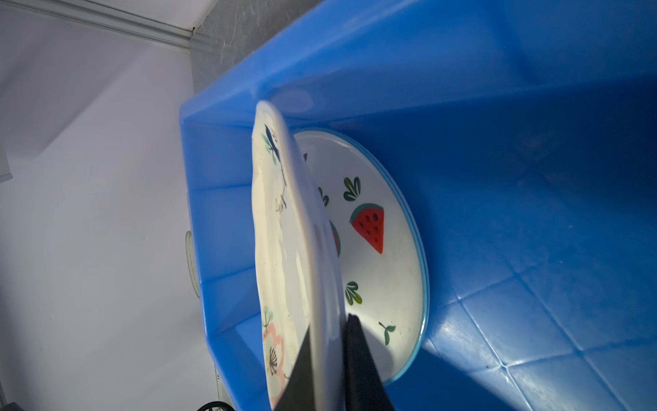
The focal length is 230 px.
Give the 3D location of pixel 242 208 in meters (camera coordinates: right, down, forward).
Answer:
(-0.104, 0.011, 0.265)

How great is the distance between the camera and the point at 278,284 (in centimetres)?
14.9

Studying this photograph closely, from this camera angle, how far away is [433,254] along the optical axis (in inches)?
5.77

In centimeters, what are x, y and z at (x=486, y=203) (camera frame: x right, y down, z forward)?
(8.1, 0.3, 12.2)

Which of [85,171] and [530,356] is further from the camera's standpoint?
[85,171]

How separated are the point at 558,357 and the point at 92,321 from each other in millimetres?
800

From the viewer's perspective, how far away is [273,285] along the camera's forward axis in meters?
0.15

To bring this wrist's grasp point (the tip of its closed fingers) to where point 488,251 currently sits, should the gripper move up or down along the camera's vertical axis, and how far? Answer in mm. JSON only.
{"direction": "up", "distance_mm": 24}

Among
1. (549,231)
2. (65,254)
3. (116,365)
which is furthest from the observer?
(116,365)

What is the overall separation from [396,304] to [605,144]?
0.13 m

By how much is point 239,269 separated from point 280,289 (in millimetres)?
149

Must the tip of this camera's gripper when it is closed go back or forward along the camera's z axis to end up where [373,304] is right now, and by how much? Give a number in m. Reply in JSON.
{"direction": "forward", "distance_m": 0.080}

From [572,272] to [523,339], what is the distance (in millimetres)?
41

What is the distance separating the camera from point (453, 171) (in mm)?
131

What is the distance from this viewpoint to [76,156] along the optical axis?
46.9 centimetres

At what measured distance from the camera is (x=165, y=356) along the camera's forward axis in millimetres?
637

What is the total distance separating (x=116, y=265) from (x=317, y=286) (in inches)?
27.28

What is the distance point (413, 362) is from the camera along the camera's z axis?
16.7 centimetres

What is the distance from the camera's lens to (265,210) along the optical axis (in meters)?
0.15

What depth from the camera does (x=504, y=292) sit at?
0.12 m

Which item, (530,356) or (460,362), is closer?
(530,356)

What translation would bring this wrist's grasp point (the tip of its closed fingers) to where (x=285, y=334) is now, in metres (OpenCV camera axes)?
(-0.032, 0.038, 0.066)

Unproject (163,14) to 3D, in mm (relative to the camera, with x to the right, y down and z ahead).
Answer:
(-344, -349, 467)

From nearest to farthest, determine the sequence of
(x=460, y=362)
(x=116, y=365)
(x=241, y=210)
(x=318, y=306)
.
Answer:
(x=318, y=306)
(x=460, y=362)
(x=241, y=210)
(x=116, y=365)

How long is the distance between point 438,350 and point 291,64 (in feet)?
0.58

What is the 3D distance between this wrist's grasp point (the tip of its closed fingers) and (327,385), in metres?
0.03

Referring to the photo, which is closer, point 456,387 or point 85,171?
point 456,387
